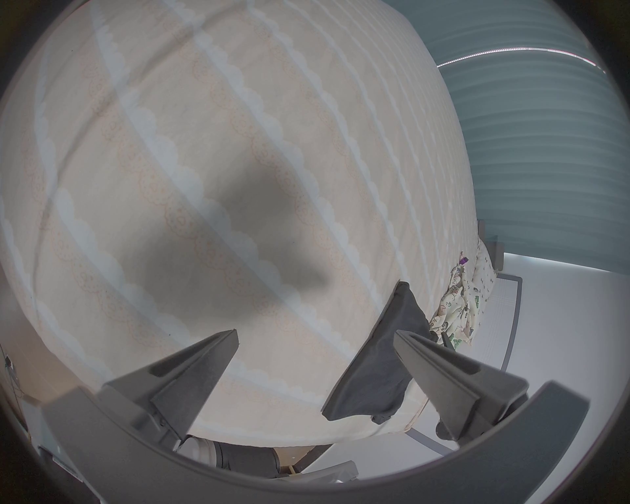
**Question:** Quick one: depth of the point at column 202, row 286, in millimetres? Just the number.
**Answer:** 101

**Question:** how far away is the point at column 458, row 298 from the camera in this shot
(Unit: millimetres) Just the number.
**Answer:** 452

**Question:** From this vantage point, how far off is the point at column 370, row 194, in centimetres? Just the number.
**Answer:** 18.4

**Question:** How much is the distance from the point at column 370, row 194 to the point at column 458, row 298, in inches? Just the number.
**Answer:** 21.4

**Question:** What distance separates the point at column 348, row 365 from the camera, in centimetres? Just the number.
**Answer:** 20.5

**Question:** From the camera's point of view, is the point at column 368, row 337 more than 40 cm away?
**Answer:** no

